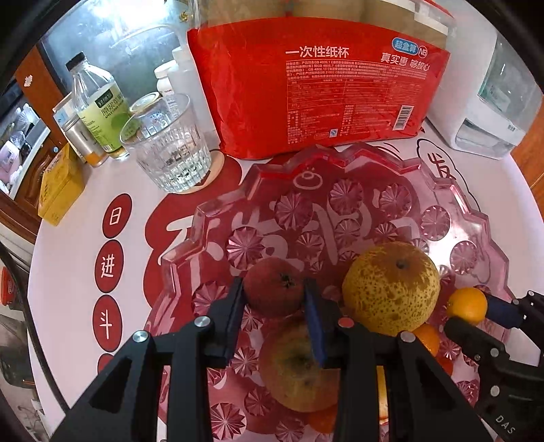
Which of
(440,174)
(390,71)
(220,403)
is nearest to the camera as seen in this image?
(220,403)

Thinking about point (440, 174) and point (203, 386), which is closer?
point (203, 386)

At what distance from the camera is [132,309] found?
16.7 cm

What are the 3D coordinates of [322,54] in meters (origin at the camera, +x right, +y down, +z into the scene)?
(0.041, -0.137, 0.116)

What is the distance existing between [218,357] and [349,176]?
0.462ft

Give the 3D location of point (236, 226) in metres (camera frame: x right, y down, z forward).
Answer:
(-0.022, -0.002, 0.134)

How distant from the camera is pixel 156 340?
0.069m

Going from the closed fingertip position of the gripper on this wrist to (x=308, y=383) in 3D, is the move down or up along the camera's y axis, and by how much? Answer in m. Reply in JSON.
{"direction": "down", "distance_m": 0.045}

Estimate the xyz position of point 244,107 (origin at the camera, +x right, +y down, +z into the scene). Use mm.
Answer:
(-22, -105, 155)

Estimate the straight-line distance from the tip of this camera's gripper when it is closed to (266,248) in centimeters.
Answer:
2.8

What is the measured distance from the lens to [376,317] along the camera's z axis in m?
0.105

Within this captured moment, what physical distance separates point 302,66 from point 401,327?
0.645 ft

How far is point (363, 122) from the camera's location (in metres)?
0.192

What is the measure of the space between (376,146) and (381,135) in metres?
0.017

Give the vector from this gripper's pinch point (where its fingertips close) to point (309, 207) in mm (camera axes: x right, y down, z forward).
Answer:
(29, -52, 21)

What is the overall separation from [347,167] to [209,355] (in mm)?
142

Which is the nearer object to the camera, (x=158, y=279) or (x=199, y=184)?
(x=158, y=279)

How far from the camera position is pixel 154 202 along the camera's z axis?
0.218 m

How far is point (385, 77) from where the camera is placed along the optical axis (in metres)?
0.138

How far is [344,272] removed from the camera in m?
0.163

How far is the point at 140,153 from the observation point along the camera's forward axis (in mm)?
162

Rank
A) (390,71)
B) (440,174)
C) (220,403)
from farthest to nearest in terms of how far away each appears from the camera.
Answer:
1. (440,174)
2. (390,71)
3. (220,403)

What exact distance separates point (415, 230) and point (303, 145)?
0.464ft

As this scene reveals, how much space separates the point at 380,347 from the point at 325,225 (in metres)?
0.106

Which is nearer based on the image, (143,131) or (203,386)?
(203,386)

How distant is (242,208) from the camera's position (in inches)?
5.25

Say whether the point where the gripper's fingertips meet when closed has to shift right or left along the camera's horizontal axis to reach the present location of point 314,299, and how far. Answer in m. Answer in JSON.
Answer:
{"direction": "right", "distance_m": 0.021}
